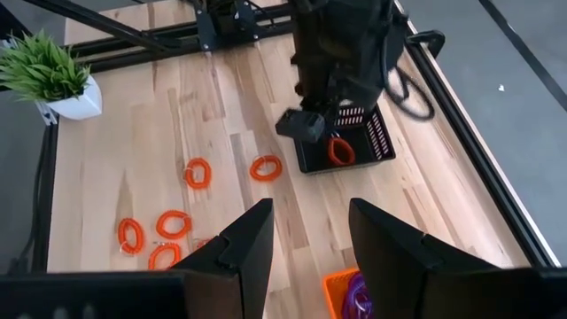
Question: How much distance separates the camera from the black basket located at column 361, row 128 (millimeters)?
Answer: approx. 540 mm

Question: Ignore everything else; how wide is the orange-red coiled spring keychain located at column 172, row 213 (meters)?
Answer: approx. 0.057 m

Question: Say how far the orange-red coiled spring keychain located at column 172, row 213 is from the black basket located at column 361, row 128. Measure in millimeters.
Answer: approx. 366 mm

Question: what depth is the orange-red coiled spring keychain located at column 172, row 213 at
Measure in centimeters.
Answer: approx. 47.2 cm

